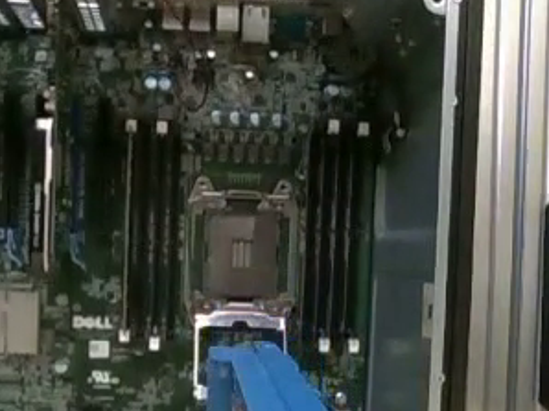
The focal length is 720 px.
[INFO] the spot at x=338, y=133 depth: 50.0 cm
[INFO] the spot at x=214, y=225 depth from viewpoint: 49.3 cm
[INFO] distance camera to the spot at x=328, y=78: 51.2 cm
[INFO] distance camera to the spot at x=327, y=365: 50.0 cm
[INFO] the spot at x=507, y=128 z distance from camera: 55.6 cm
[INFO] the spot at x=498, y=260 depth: 54.9 cm
